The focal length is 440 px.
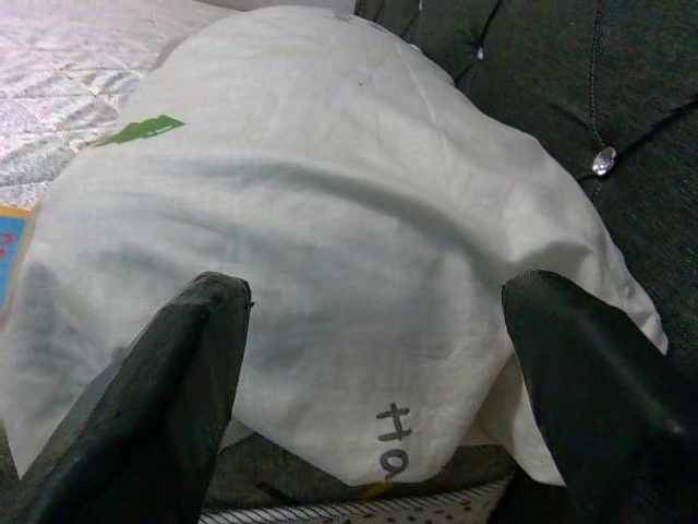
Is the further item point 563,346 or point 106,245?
point 106,245

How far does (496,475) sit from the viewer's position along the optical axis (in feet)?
0.992

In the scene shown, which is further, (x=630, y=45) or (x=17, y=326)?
(x=630, y=45)

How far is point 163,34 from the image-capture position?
2.932ft

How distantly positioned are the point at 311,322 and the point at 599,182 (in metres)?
0.205

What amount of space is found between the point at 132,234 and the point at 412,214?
128 millimetres

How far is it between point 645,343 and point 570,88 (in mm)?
301

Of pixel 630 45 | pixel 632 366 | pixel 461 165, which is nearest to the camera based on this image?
pixel 632 366

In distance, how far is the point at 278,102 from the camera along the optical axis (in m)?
0.249

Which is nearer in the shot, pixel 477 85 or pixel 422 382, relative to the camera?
pixel 422 382

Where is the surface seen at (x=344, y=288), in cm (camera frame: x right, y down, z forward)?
(-0.3, 1.4, 20.1)

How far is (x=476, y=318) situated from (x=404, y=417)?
0.197 ft

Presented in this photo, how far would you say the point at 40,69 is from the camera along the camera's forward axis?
2.020 feet

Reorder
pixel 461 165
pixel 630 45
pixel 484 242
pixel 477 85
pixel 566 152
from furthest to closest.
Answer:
pixel 477 85
pixel 566 152
pixel 630 45
pixel 461 165
pixel 484 242

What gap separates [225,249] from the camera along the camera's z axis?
0.656 ft

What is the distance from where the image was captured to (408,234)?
20.3cm

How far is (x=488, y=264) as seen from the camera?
200 millimetres

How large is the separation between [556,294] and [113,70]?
77.1 centimetres

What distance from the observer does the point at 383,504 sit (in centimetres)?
28.4

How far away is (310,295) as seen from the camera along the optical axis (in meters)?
0.200

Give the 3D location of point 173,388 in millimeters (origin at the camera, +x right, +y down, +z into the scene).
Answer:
(-25, 18, 62)

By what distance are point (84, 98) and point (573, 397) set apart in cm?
66.5

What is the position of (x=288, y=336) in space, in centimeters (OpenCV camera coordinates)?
(-2.8, 3.6, 20.2)
